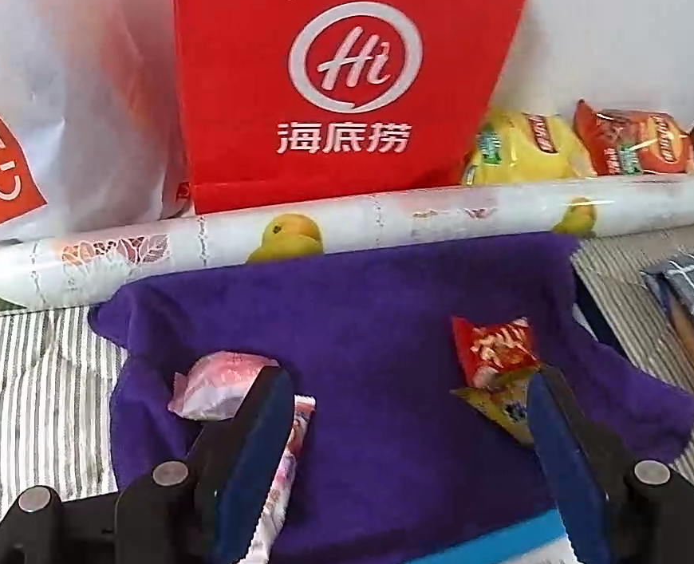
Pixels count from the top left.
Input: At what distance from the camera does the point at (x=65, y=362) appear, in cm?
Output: Close to 30.4 cm.
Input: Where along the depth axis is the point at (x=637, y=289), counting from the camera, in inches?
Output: 16.1 in or so.
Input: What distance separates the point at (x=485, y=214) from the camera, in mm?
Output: It's roughly 362 mm from the lens.
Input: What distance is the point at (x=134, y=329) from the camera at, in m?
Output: The depth is 0.284 m.
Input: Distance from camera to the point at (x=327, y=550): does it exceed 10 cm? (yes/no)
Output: yes
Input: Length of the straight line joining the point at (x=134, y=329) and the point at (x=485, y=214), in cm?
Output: The distance is about 26.3 cm.
